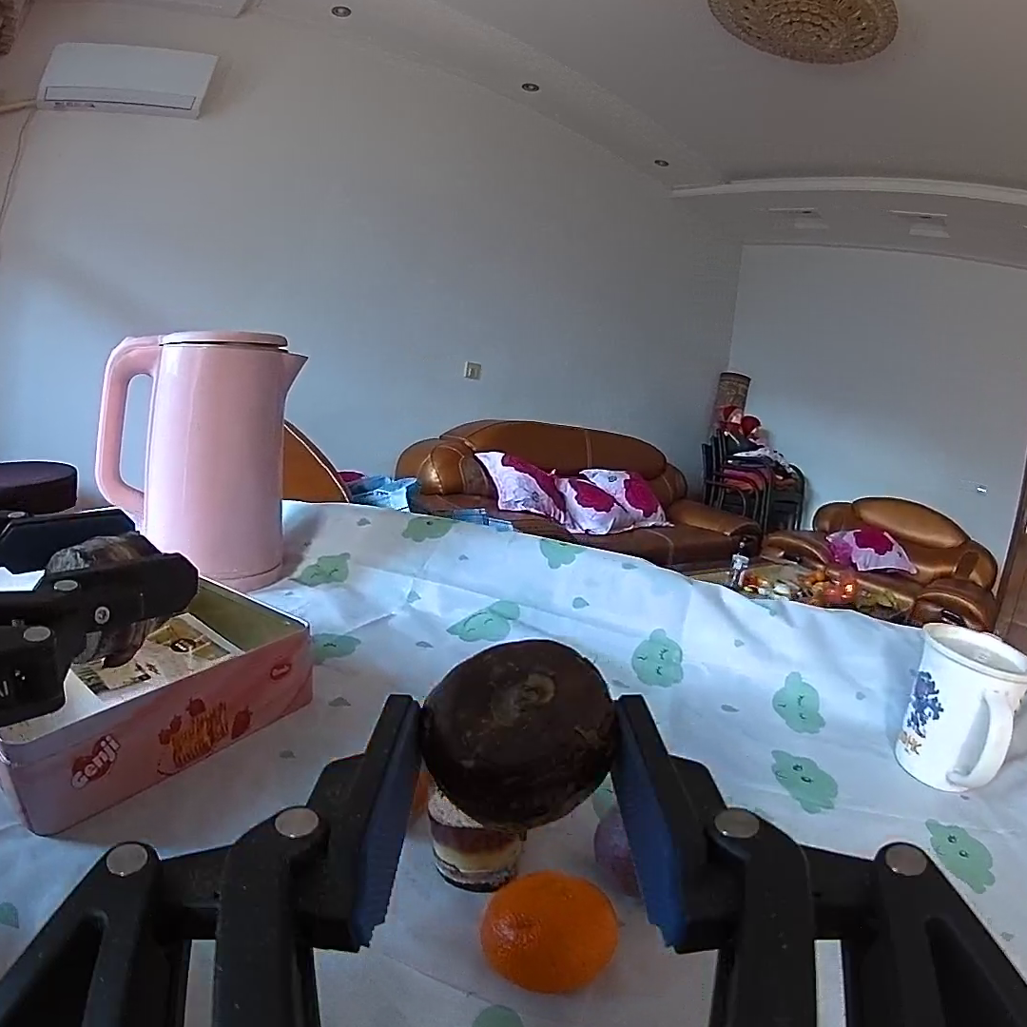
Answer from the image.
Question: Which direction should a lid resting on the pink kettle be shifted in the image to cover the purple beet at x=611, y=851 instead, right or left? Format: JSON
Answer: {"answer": "right"}

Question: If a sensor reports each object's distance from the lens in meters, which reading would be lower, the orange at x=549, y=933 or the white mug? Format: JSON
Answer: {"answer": "the orange"}

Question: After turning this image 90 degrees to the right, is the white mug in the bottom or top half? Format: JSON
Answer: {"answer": "bottom"}

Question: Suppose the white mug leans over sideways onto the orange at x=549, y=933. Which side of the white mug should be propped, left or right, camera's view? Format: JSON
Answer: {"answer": "left"}

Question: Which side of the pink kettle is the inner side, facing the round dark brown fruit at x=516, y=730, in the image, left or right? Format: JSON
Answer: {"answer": "right"}

